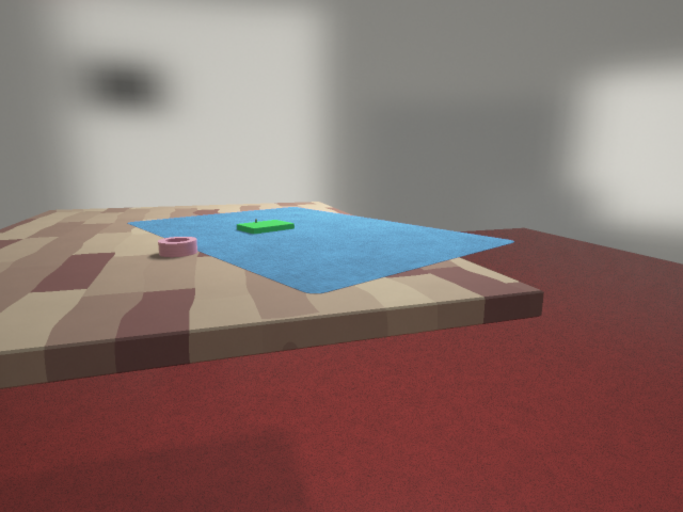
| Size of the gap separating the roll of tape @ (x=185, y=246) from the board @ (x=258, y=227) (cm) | 13.9cm |
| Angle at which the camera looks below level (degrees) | 13° |
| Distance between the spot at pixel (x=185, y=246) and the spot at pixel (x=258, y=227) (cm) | 18.4cm |
